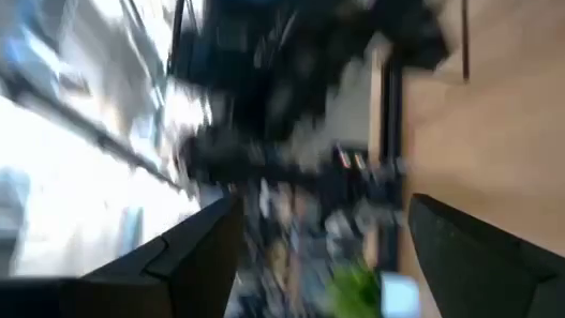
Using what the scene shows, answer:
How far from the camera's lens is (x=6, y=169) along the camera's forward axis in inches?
93.80

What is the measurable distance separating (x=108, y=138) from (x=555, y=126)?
3.25 m

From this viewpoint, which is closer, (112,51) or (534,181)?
(534,181)

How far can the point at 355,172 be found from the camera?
0.73m

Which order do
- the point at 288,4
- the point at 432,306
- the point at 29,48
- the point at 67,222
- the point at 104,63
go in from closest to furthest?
the point at 288,4, the point at 432,306, the point at 29,48, the point at 67,222, the point at 104,63

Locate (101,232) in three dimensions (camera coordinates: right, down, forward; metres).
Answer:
(-1.747, 0.713, 3.455)

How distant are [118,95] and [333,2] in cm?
419.7

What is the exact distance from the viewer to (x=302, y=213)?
202.4 centimetres

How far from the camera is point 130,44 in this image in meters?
3.93

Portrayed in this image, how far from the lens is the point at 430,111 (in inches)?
24.43

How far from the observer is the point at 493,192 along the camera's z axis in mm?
442

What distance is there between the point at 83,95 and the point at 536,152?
3917 millimetres

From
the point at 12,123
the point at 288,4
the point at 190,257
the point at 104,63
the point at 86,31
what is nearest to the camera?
the point at 190,257

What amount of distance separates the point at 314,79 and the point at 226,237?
7.86 inches

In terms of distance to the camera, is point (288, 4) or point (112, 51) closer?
point (288, 4)

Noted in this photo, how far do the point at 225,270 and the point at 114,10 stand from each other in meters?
4.26

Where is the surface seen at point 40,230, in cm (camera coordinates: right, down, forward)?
(-191.6, 56.8, 284.5)

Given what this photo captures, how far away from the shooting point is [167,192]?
4263 mm

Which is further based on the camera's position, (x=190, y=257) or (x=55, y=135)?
(x=55, y=135)

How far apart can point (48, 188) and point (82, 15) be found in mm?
1680

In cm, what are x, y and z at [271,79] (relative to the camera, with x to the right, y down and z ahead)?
(-0.8, -6.5, 28.3)

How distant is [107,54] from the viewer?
3.68m

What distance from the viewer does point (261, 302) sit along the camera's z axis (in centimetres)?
214.6
